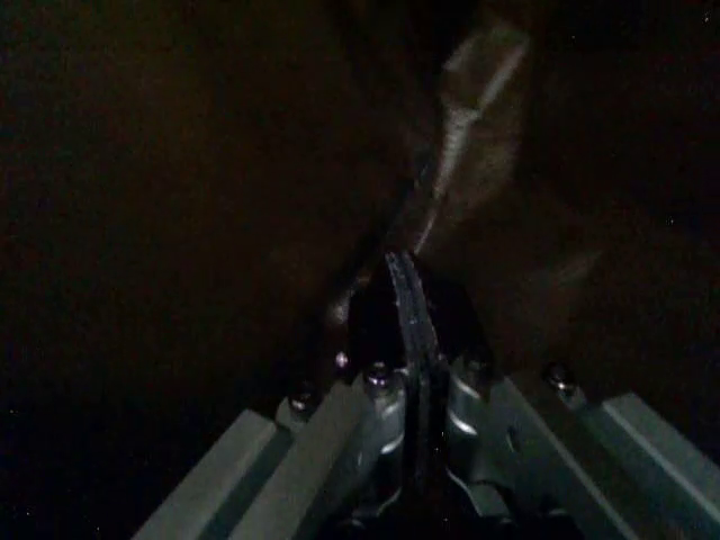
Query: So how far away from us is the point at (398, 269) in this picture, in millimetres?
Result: 128 millimetres
